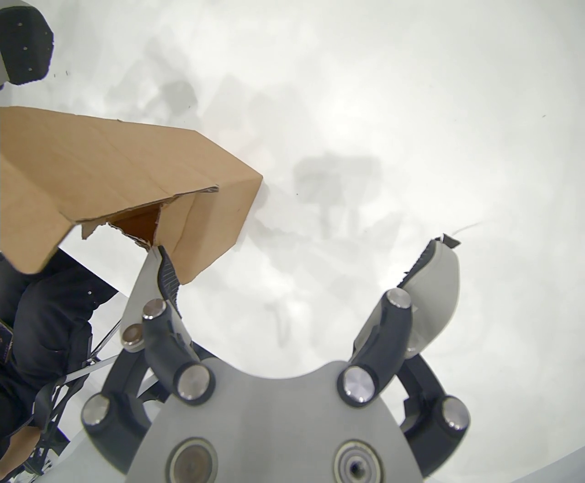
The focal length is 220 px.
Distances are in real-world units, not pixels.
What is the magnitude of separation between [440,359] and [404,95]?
255 millimetres

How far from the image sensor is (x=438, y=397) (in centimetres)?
6.8

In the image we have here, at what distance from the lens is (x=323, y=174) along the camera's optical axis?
0.620 feet

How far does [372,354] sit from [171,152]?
0.492 ft

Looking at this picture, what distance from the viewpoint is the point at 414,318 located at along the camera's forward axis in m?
0.081

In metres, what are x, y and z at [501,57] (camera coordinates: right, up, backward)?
(0.150, 0.119, -0.129)

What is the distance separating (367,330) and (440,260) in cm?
4.1

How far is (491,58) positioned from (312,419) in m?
0.227

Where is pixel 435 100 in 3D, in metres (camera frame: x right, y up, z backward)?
(0.111, 0.095, -0.149)

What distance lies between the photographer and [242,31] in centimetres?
16.7

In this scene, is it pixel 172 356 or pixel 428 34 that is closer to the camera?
pixel 172 356

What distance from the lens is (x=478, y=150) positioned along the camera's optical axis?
152 millimetres

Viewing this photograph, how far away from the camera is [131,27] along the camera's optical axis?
188 millimetres

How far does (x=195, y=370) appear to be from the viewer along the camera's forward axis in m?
0.059

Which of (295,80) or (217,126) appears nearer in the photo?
(295,80)

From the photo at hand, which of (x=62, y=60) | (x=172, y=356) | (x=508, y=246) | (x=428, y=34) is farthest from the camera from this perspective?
(x=62, y=60)

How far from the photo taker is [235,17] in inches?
6.50
